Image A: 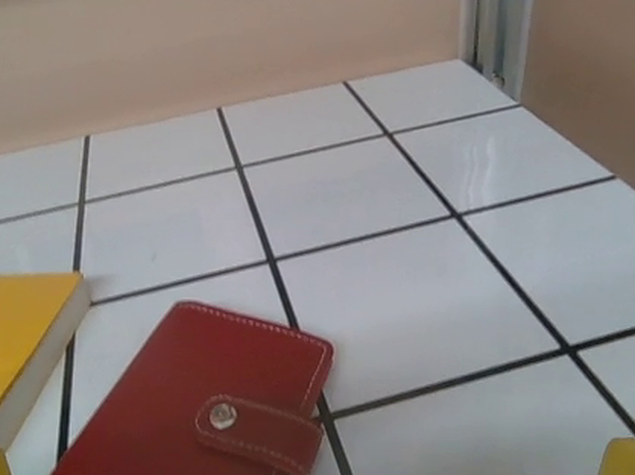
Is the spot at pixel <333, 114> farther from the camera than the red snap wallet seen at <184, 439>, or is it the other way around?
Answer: Probably the spot at pixel <333, 114>.
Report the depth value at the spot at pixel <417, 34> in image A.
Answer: The depth is 0.508 m.
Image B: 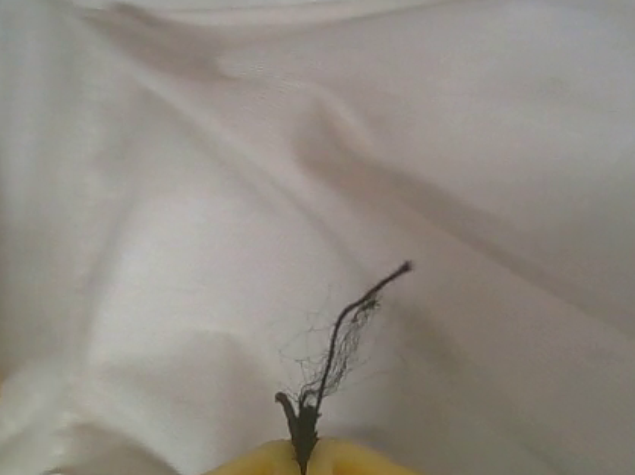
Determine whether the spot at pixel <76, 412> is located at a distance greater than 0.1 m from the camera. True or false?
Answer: true
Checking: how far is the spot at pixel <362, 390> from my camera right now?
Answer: Estimated at 0.187 m.
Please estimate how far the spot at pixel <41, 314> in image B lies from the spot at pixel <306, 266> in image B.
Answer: Roughly 0.101 m in a straight line.
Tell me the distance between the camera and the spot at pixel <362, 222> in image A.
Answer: Estimated at 0.321 m.
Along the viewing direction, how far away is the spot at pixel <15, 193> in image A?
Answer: 0.382 m.
